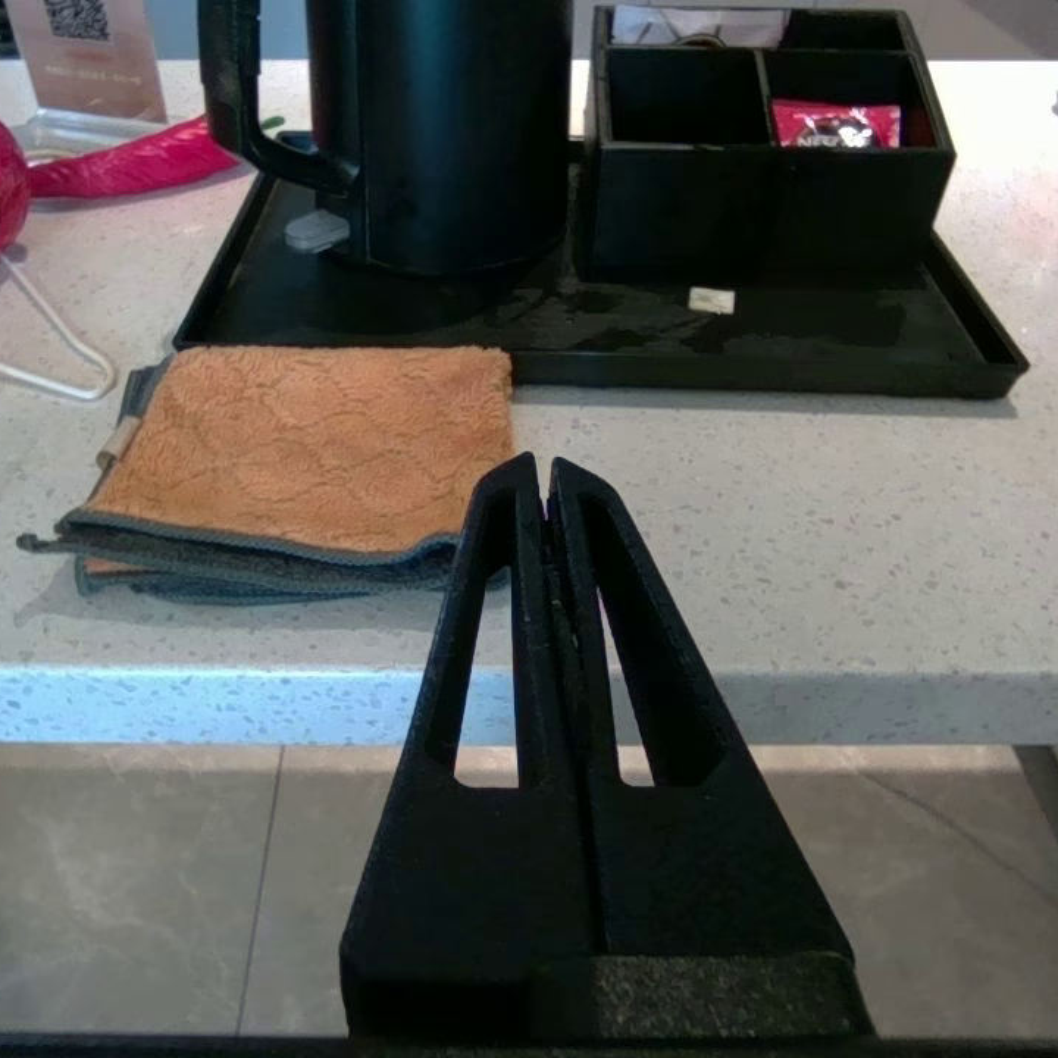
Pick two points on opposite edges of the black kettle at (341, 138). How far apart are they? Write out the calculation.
Actual size ≈ 16.7 cm
Endpoints: (216, 138), (567, 138)
Size in pixels = 567 − 216 = 351 px
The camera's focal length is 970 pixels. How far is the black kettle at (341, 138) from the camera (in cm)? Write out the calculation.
Distance = focal length × actual size / size in pixels = 970 × 16.7 / 351 = 46.2 cm
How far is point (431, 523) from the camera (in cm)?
31.2
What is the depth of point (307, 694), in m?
0.29
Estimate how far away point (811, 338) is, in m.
0.44
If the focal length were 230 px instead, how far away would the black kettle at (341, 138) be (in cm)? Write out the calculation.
Distance = focal length × actual size / size in pixels = 230 × 16.7 / 351 = 10.9 cm
